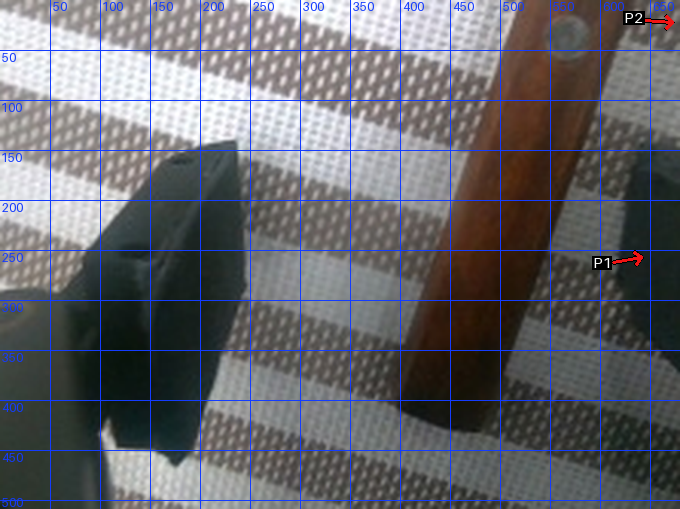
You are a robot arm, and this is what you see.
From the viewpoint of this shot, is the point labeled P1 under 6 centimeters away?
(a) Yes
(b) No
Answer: b
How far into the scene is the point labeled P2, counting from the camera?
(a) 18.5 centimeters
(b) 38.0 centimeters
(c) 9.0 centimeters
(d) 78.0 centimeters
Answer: c
